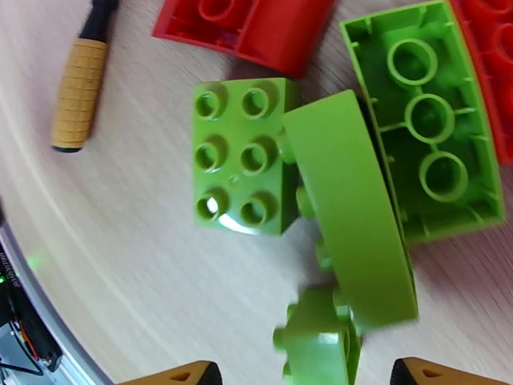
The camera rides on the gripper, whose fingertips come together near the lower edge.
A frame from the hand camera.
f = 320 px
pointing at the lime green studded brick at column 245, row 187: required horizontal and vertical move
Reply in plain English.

19 millimetres left and 48 millimetres up to line up with the lime green studded brick at column 245, row 187.

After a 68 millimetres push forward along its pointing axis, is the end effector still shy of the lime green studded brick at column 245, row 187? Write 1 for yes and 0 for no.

0

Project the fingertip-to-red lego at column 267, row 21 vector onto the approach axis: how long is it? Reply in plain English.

Still 40 millimetres.

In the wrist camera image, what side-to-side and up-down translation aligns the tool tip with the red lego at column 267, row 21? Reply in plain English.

Slide 12 millimetres left and 99 millimetres up.

